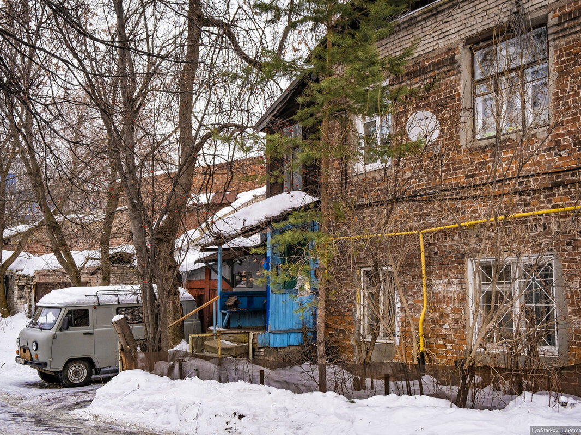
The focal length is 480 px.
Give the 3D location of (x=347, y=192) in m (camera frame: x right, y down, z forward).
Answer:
(1.12, -0.50, 9.41)

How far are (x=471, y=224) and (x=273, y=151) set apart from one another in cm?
354

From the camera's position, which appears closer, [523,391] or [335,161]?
[523,391]

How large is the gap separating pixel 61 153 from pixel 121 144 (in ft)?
30.5

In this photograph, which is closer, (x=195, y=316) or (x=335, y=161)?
(x=335, y=161)

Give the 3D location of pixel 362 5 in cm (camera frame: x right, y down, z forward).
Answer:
(124, -368, 831)

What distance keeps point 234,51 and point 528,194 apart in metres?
5.77

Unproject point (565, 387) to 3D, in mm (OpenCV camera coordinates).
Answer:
(3199, 1986, 5577)

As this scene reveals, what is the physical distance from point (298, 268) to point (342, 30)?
4840 millimetres

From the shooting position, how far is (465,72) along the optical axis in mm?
8679

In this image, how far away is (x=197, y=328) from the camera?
14.2 metres

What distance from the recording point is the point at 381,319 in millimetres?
7149

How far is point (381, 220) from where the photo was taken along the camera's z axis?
816 cm

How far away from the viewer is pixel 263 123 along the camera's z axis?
39.7 feet

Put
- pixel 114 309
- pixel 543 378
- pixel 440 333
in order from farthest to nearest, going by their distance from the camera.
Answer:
pixel 114 309 → pixel 440 333 → pixel 543 378

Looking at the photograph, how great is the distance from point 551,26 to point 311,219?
4.86m

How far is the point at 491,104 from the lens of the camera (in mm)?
7858

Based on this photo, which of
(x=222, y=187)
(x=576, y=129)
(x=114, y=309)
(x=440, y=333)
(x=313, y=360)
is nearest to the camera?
(x=576, y=129)

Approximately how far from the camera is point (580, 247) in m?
6.92

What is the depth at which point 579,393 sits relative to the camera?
18.0ft

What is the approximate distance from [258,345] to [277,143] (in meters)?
4.65

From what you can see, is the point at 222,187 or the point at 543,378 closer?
the point at 543,378

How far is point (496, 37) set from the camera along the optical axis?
8.16 meters
